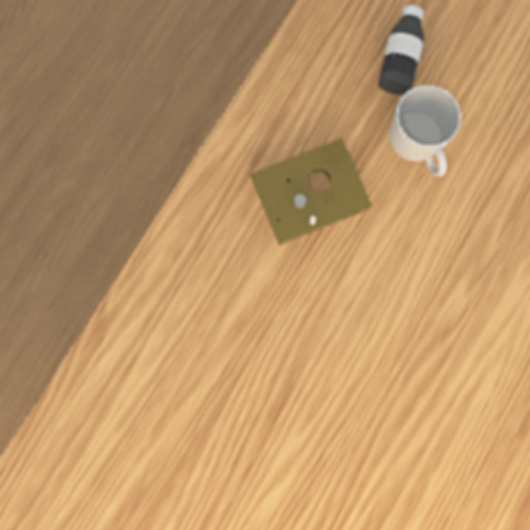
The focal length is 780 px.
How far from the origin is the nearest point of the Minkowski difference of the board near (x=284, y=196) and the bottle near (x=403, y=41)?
4 inches
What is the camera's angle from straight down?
7 deg
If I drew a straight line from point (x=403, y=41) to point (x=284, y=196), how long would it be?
11 inches
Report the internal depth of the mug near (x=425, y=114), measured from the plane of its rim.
4 inches
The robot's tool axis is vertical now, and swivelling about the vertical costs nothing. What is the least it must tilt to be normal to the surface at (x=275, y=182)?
0 deg
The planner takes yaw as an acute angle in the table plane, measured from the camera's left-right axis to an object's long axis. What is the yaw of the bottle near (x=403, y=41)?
75 deg
